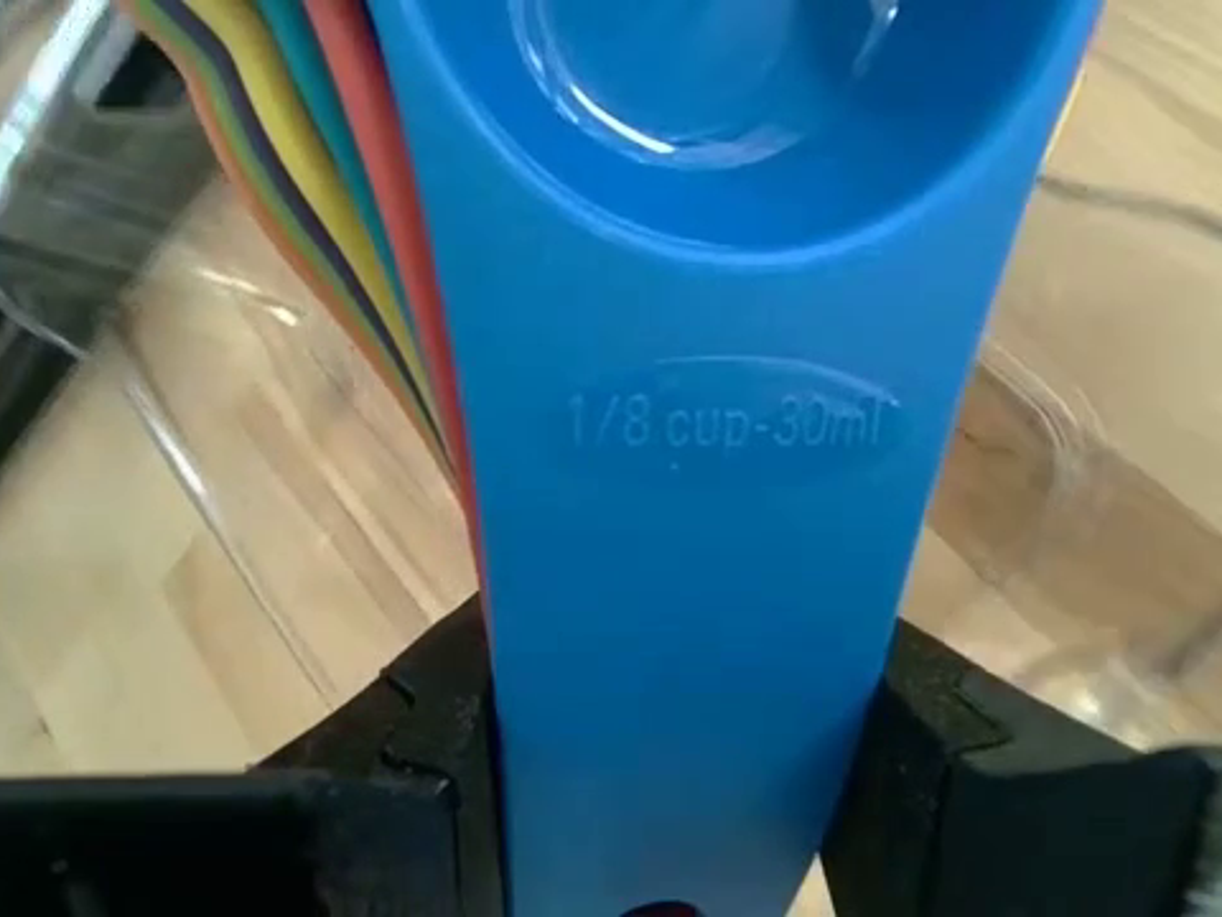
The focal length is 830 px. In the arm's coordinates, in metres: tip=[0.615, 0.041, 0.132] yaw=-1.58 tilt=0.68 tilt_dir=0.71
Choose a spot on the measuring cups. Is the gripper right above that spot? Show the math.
Measuring cups: at (724, 154)
Going straight down, the gripper lands at: (838, 587)
Error right in the picture: about 0.025 m (as if seen from straight overhead; perspective puts the point's pixel left of the landing spot)
Error up in the picture: about 0.036 m
Picture right, in the arm's axes = (cos(yaw), sin(yaw)) = (cos(-1.58), sin(-1.58)) = (-0.009, -1.000)
Picture up, in the arm's axes = (-sin(yaw), cos(yaw)) = (1.000, -0.009)
Move = error right * picture right + error up * picture up = 0.025 * (-0.009, -1.000) + 0.036 * (1.000, -0.009) = (0.036, -0.025) m
Target = tip + move = (0.615, 0.041) + (0.036, -0.025) = (0.651, 0.016) m
Length of the move = sqrt(0.036^2 + (-0.025)^2) = 0.044 m
Lined up (within 0.02 m)? 0.044 >= 0.02, so no
